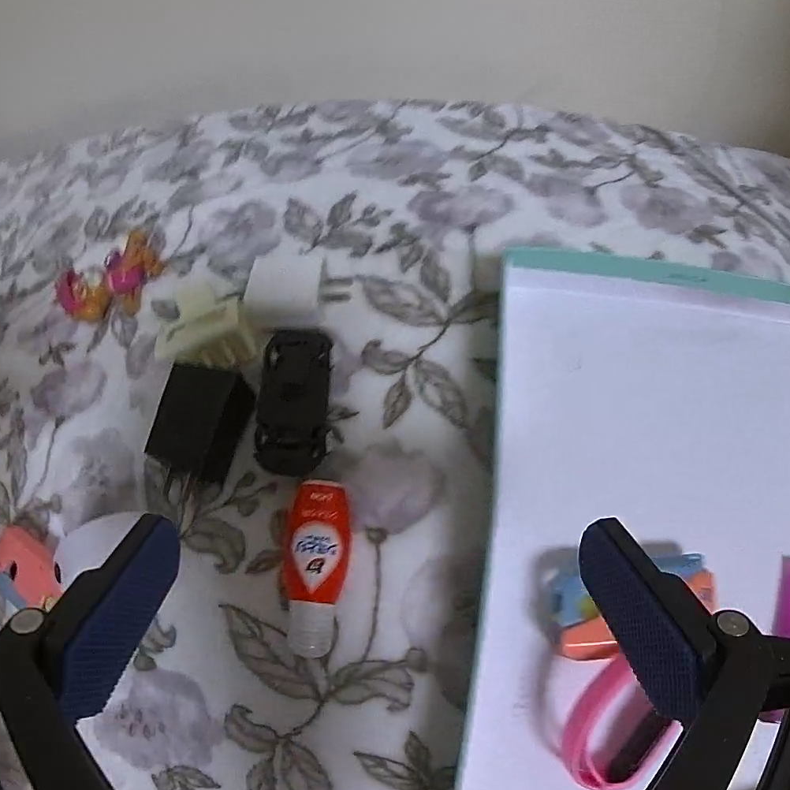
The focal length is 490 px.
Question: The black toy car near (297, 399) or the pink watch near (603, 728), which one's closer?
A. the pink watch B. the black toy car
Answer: A

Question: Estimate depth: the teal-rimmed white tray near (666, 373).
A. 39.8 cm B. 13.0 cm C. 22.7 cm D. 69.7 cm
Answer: C

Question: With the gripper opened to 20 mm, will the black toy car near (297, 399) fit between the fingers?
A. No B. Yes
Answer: A

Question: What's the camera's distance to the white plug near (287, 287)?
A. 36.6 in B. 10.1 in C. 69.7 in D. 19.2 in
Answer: B

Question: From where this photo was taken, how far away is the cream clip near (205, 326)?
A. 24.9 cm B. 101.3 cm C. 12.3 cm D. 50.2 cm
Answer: A

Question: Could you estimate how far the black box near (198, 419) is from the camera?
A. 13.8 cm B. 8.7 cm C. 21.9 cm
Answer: C

